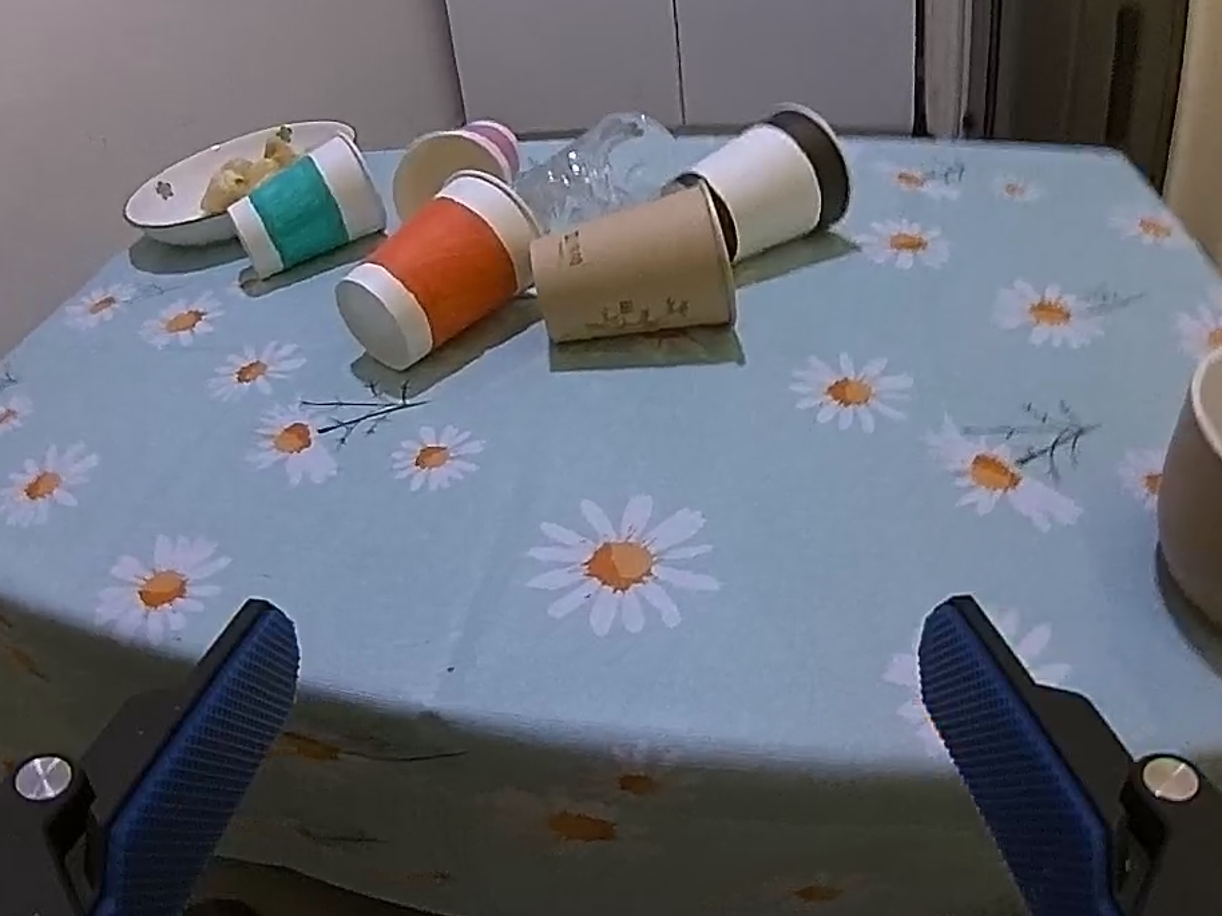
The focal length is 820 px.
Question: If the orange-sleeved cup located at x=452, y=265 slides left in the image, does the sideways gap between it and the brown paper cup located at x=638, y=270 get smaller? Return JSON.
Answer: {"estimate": "no"}

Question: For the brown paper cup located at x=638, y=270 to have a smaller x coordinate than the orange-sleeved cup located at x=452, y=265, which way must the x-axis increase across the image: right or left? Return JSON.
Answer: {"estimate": "left"}

